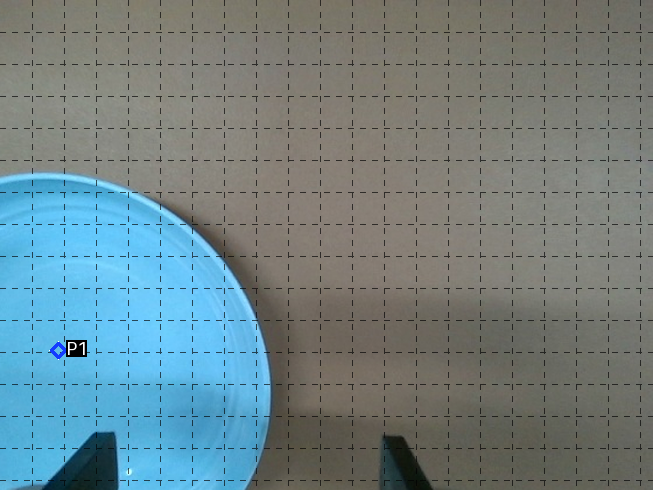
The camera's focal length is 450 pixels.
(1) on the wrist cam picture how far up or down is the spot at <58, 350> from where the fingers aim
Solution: Up by 0.7 inches
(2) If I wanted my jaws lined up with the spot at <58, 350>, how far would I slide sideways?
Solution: Left by 4.0 inches
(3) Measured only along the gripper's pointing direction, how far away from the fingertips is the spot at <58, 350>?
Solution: About 2.7 inches
